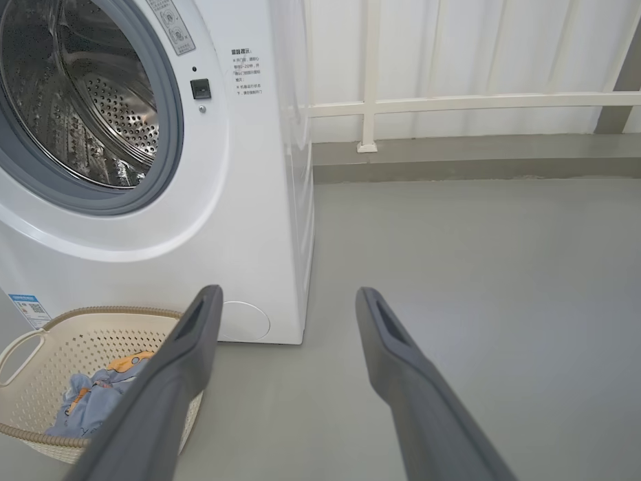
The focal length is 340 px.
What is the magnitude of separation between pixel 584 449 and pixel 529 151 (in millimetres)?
979

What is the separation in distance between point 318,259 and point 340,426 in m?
0.408

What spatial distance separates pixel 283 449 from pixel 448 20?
120.6cm

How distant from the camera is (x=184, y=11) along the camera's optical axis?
32.8 cm

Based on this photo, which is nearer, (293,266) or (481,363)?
(293,266)

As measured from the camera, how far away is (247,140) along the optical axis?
39.2 centimetres

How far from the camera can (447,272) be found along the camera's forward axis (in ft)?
2.628

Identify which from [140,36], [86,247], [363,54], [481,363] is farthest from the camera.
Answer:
[363,54]

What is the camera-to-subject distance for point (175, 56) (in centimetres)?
35.6

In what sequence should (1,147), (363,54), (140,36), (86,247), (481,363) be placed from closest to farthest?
(140,36)
(1,147)
(86,247)
(481,363)
(363,54)

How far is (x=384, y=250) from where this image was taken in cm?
87.5

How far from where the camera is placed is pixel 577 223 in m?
0.954

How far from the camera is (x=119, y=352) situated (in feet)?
1.874

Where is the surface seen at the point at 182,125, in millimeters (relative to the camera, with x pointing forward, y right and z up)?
(402, -170, 142)

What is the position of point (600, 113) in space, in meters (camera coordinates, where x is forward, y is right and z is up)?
(1.292, 0.984, 0.447)

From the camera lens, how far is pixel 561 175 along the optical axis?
117.5 cm

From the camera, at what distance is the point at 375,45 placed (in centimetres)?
104.9

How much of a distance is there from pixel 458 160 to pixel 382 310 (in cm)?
118.8

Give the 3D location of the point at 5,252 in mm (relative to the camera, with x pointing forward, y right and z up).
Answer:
(508, -534, -20)

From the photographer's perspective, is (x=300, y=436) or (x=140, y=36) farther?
(x=300, y=436)

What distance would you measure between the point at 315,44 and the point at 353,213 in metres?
0.554

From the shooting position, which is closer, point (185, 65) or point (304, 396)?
point (185, 65)

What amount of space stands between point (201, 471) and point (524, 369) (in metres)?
0.522
